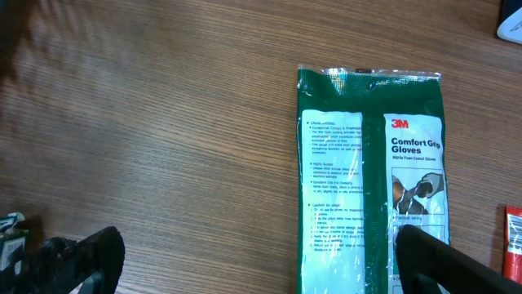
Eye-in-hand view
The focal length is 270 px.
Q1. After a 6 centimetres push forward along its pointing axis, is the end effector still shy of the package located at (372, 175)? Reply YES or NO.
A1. YES

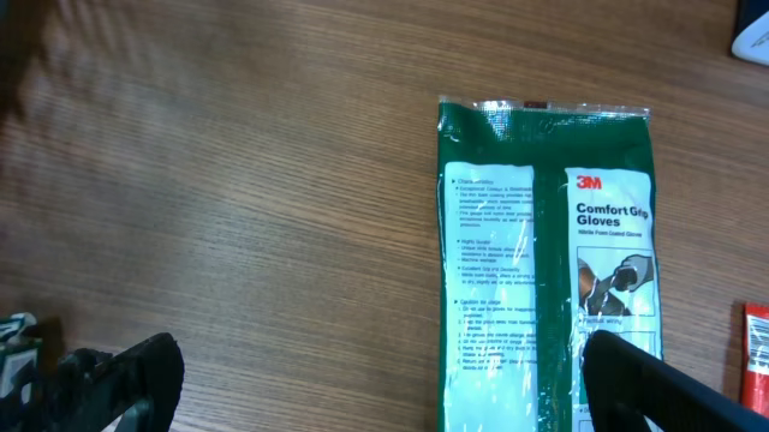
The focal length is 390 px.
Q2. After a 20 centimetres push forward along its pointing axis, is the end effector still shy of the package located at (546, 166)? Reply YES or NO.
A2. NO

